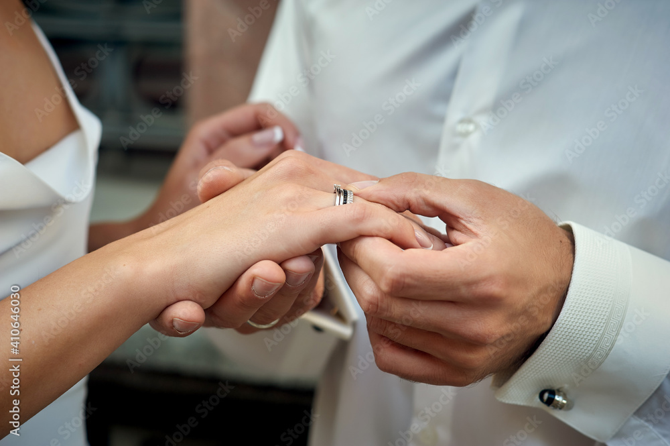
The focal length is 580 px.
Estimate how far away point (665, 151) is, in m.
0.34
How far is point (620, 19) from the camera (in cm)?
34.5
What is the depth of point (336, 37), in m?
0.45
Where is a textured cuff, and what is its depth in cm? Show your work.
Position in the image: (578, 325)
Edge pixels: (540, 406), (618, 243)
Size in the image = √((618 - 540)² + (406 - 243)²) = 181 px
Real size ≈ 9.8 cm
Depth = focal length × real size / size in the image = 580 × 9.8 / 181 = 31.4 cm
